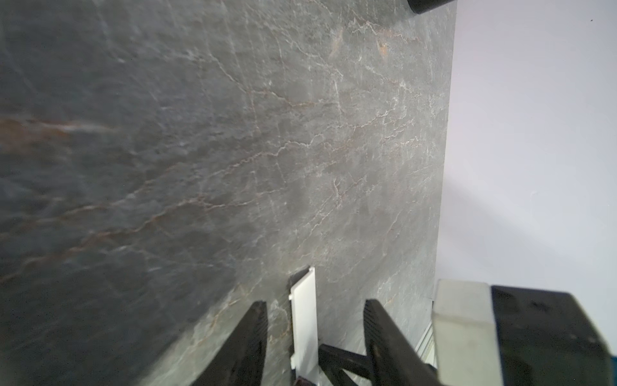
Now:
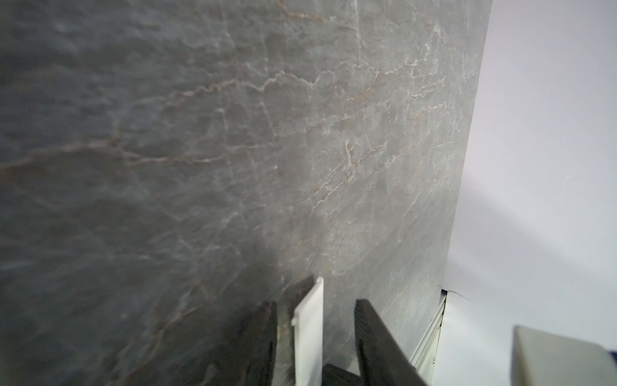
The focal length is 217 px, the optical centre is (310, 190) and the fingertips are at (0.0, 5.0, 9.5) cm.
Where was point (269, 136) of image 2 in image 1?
[281, 183]
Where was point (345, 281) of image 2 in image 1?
[339, 287]
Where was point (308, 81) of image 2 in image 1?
[305, 144]
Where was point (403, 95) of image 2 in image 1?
[377, 138]
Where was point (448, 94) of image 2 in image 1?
[418, 129]
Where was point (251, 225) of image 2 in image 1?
[270, 244]
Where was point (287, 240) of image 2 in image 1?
[294, 254]
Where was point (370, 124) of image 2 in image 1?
[351, 164]
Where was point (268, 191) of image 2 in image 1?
[281, 220]
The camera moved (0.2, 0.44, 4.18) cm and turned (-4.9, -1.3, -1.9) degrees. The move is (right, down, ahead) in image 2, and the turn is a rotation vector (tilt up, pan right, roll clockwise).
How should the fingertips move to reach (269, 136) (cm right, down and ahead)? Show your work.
Same point in image 1: (281, 183)
Lens distortion: small
With the camera's turn undone = (281, 183) rotated by (4.9, 1.3, 1.9) degrees = (286, 163)
Disparity in y = 163 - 136 = 27 px
Pixels from centre = 163 - 190 = -27 px
Depth = (focal length * move down - pixels from centre * move ahead) / disparity = (217 * 0.44 - (-27) * 4.18) / 27 = (95.48 - (-112.86)) / 27 = 208.34 / 27 = 7.7 cm
Right of the camera = (x - centre x) * depth / focal length = (269 - 310) * 7.7 / 217 = -1.5 cm
Down from the camera = (y - centre y) * depth / focal length = (136 - 190) * 7.7 / 217 = -1.9 cm
Offset = (right, down, depth) - fingertips = (-1.5, -1.9, 7.7) - (0.0, 5.0, 9.5) = (-1.5, -6.9, -1.8) cm
If I closed now, would that point be between the fingertips? no
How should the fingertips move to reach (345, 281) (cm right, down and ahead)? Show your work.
Same point in image 1: (339, 287)
Lens distortion: small, but non-square pixels can throw off triangulation
Depth ≈ 14.4 cm
Right of the camera ≈ 2.3 cm
Down from the camera ≈ 5.7 cm
Offset = (right, down, depth) - fingertips = (2.3, 5.7, 14.4) - (0.0, 5.0, 9.5) = (2.3, 0.7, 4.9) cm
If I closed now, would that point be between the fingertips? no
